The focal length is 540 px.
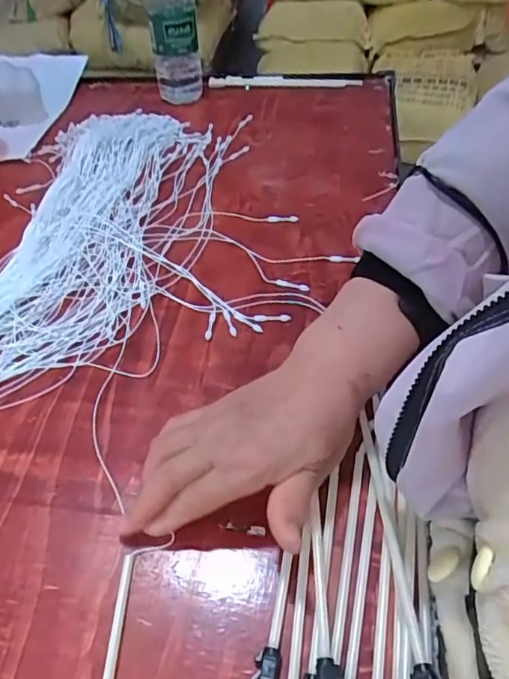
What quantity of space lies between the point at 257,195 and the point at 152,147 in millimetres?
170

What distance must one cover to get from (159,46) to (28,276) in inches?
17.60

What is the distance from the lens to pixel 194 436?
337 mm

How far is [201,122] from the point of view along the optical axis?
763 mm

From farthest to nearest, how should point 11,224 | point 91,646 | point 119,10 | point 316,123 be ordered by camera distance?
point 119,10 → point 316,123 → point 11,224 → point 91,646

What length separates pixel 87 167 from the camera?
65.4 centimetres

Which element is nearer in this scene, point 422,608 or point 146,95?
point 422,608

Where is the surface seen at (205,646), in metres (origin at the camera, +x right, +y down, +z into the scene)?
(-0.028, 0.173, 0.295)

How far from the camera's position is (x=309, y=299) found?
1.619 feet

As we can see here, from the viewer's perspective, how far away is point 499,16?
2.13 m

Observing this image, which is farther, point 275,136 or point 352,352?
point 275,136

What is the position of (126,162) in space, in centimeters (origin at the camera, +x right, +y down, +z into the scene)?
(-15.6, -21.5, 66.3)

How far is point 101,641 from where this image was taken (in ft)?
0.98

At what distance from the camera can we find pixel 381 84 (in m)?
0.79

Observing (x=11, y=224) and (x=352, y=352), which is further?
(x=11, y=224)

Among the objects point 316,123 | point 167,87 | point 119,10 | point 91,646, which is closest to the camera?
point 91,646

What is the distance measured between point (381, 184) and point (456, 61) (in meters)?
1.93

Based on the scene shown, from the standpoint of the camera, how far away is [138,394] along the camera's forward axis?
1.390ft

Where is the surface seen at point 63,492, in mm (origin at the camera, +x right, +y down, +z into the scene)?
(-134, 107, 367)

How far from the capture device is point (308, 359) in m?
0.34

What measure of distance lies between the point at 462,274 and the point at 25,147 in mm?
609

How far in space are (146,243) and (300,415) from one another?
0.30 m

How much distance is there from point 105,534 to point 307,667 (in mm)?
147
